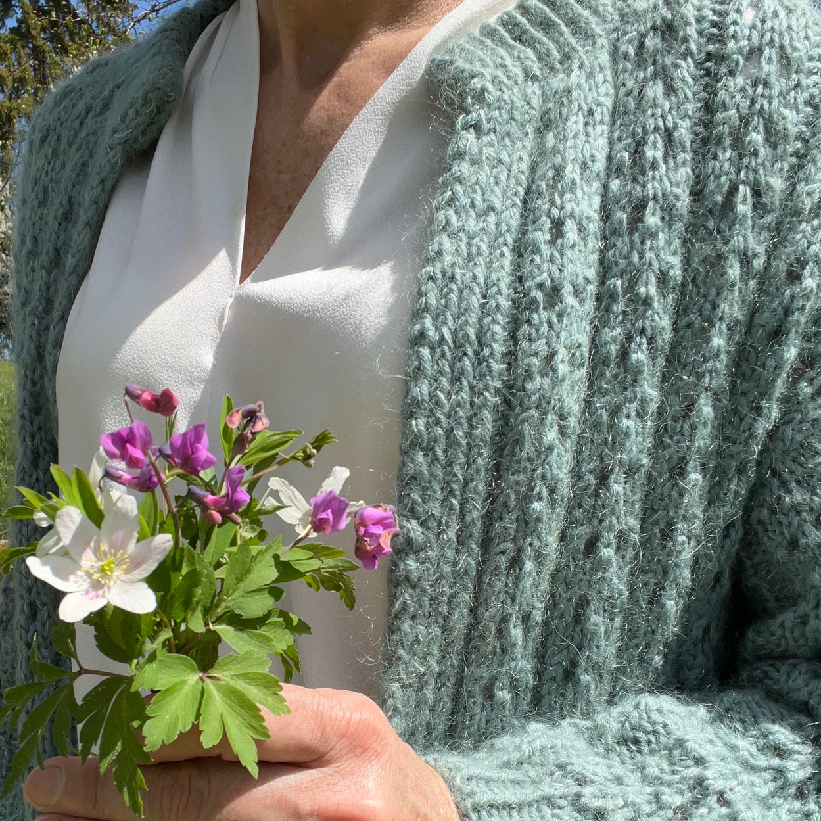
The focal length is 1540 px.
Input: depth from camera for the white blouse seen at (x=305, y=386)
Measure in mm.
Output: 593 mm.
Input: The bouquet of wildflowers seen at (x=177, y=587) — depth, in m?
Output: 0.440 m.
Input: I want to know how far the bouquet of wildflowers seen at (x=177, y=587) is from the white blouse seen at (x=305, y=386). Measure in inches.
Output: 6.8 in.
